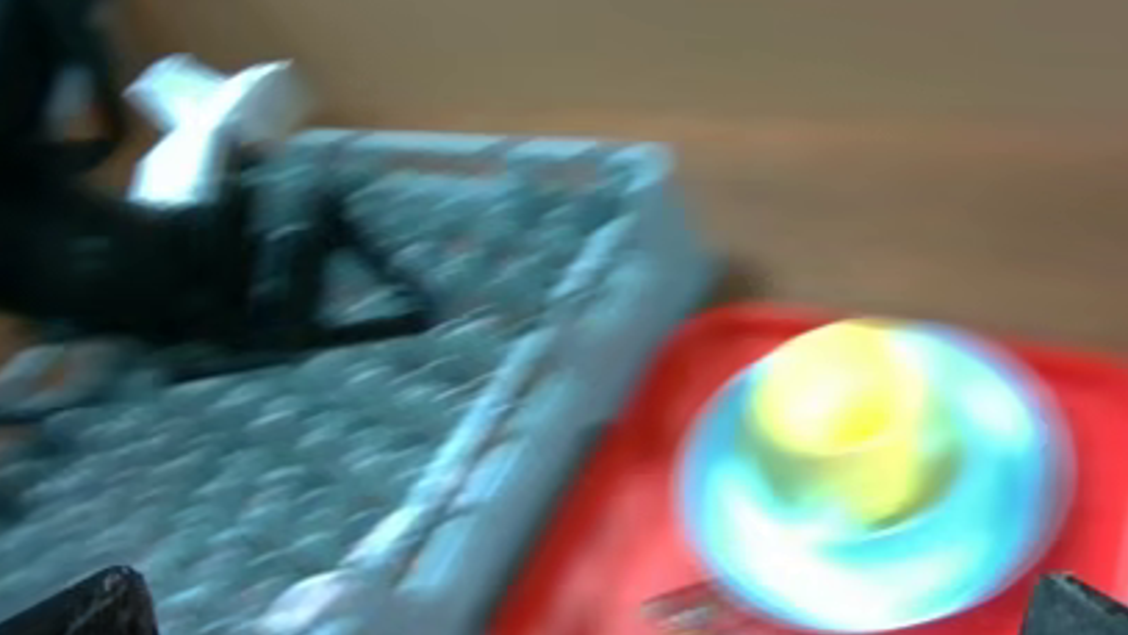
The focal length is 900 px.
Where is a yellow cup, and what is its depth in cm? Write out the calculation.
Position in the image: (852, 436)
Opposite edges: (802, 335), (894, 519)
Size in pixels = sqrt((894 - 802)**2 + (519 - 335)**2) = 206 px
True size ~ 9.7 cm
Depth = focal length * true size / size in pixels = 900 * 9.7 / 206 = 42.4 cm
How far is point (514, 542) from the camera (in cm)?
50.8
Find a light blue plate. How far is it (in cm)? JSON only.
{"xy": [882, 580], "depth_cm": 43.6}
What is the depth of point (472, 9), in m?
0.841
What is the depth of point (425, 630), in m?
0.466
